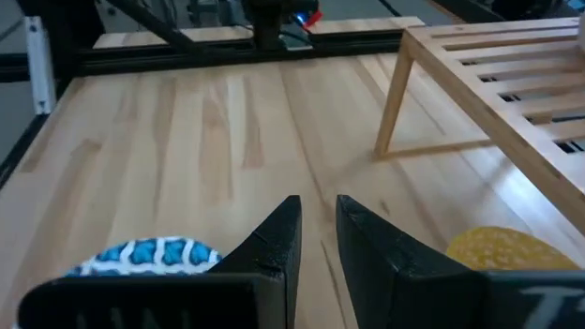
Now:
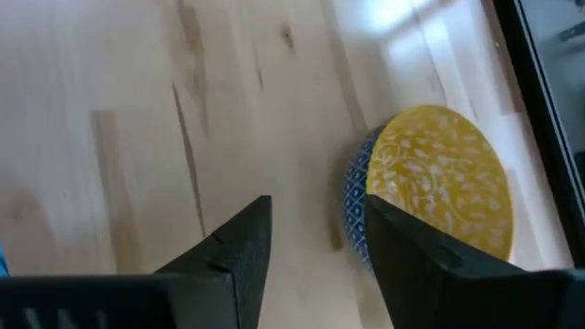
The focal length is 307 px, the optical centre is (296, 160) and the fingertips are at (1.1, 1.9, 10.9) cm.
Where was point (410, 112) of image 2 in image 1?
[472, 231]
